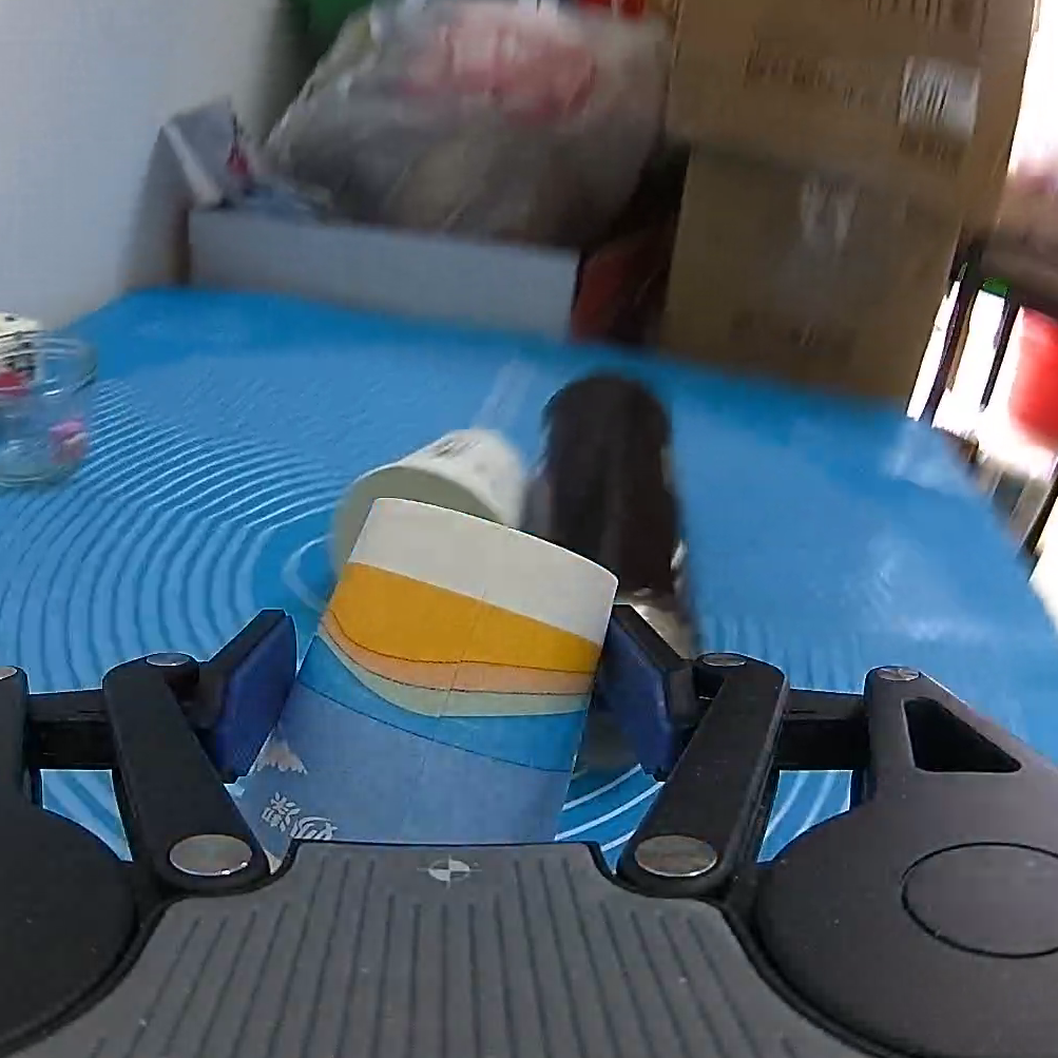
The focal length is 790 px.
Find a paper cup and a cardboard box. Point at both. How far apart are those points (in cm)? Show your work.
Paper cup: at (438, 700), depth ≈ 10.7 cm
Cardboard box: at (853, 30), depth ≈ 42.4 cm
Gap in the image plane ≈ 41.4 cm
Depth gap = 42.4 − 10.7 = 31.7 cm
Distance = √(gap in the image plane² + depth gap²) = √(41.4² + 31.7²) = 52.1 cm
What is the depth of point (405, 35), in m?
0.646
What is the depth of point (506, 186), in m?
0.615
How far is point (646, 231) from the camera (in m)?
0.694
